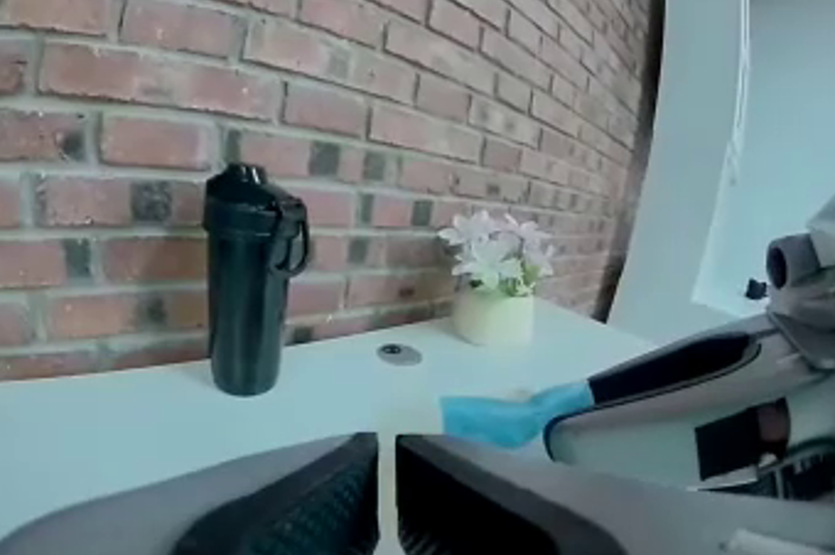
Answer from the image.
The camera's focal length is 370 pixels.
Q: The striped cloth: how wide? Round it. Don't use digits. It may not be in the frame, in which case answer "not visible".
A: not visible
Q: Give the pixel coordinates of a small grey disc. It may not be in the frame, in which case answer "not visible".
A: <399, 354>
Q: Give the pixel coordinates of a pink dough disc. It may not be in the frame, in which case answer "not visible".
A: not visible
